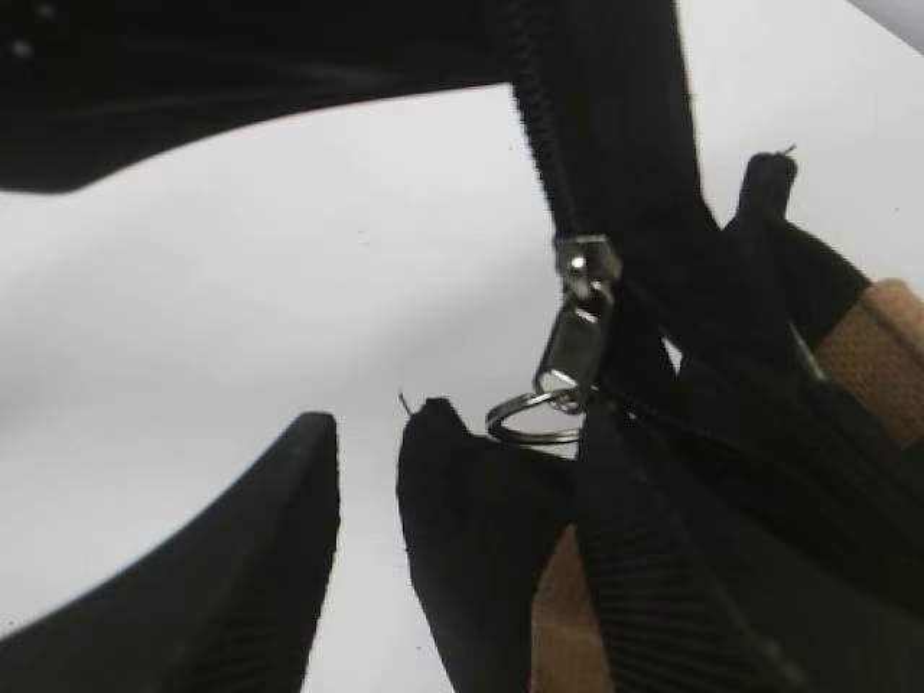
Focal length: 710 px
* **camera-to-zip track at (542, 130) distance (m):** 0.100
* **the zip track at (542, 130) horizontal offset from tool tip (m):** right: 0.012
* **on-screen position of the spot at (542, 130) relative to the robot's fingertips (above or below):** above
